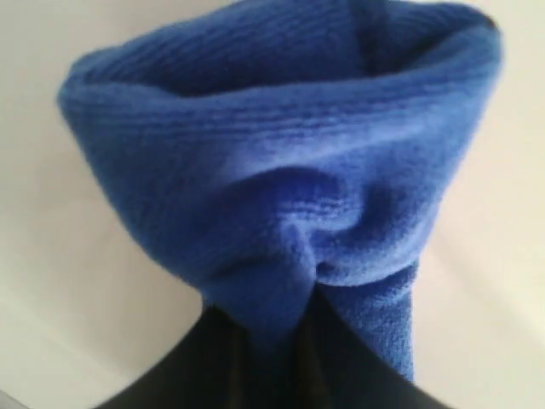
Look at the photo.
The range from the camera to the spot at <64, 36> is 9cm.
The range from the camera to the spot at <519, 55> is 11cm.
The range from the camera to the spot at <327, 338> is 7cm.
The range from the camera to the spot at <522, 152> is 12cm.
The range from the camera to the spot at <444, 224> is 13cm.
